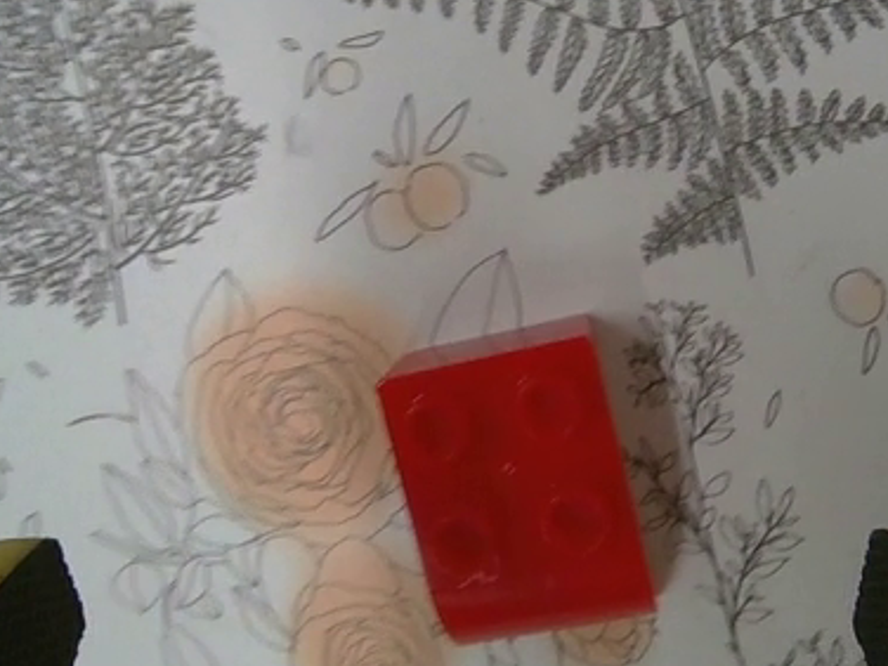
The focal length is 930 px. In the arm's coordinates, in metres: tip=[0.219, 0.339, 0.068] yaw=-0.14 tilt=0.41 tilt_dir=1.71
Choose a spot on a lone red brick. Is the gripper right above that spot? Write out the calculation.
Lone red brick: at (525, 475)
Spot straight below the gripper: (497, 472)
Gap right in the image ≈ 0.004 m
Gap up in the image ≈ 0.000 m
Image right, in the arm's axes = (cos(yaw), sin(yaw)) = (cos(-0.14), sin(-0.14)) = (0.990, -0.140)
Image up, in the arm's axes = (-sin(yaw), cos(yaw)) = (0.140, 0.990)
Move = gap right × image right + gap up × image up = 0.004 × (0.990, -0.140) + 0.000 × (0.140, 0.990) = (0.004, -0.001) m
New position = tip + move = (0.219, 0.339) + (0.004, -0.001) = (0.223, 0.338) m
Length of the move = √(0.004² + (-0.001)²) = 0.004 m
Lined up (within 0.02 m)? 0.004 < 0.02, so yes
